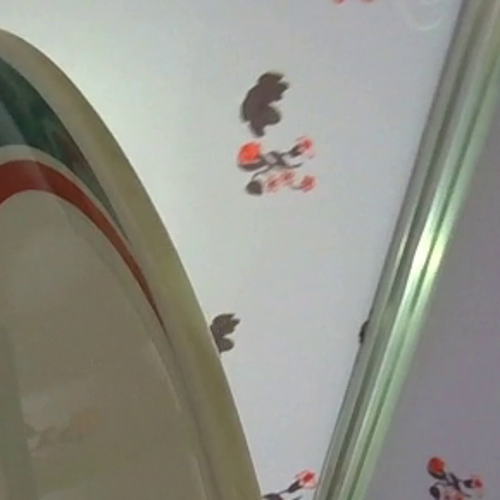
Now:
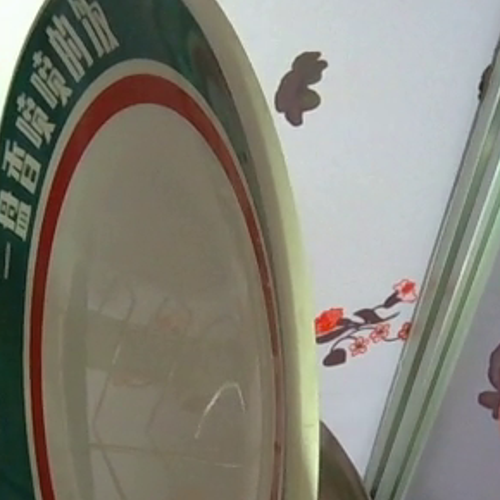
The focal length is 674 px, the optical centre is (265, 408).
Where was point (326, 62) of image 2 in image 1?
[237, 320]
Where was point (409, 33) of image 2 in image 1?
[302, 301]
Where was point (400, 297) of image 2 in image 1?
[302, 484]
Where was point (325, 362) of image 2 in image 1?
out of view
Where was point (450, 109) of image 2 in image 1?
[337, 349]
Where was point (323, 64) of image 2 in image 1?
[235, 322]
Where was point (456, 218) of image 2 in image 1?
[345, 426]
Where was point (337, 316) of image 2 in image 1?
hidden
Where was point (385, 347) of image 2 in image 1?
out of view
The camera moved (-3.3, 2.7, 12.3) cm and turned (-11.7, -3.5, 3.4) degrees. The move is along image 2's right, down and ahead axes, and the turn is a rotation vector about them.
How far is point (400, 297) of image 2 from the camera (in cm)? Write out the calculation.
In image 1: (302, 484)
Lens distortion: small
With the camera's turn undone = (302, 484) rotated by (11.7, 3.5, -3.4) degrees = (344, 342)
Parallax in x = 344 - 400 = -56 px
Pixels from centre = 344 - 265 = 79 px
Depth = (focal length × move right - pixels from centre × move ahead) / parallax = (674 × (-3.3) - 79 × 12.3) / (-56) = (-2224.2 - 971.7) / (-56) = -3195.9 / (-56) = 57.1 cm
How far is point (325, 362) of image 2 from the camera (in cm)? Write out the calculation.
In image 1: out of view, so can't triangulate
Depth by eye ≈ 56.8 cm
